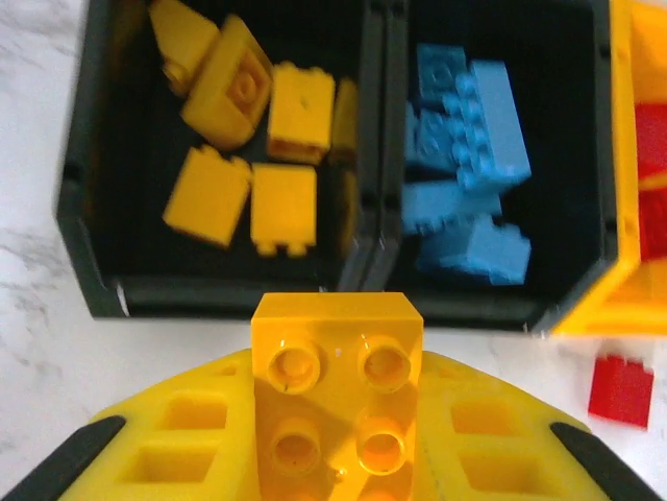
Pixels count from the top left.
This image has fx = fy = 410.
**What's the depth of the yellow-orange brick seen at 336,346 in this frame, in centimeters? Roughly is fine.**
~7 cm

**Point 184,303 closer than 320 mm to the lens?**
yes

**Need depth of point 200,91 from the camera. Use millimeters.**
~206 mm

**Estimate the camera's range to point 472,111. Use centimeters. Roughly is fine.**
~21 cm

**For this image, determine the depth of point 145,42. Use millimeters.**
~199 mm

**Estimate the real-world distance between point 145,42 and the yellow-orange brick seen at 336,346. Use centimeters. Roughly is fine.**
~20 cm

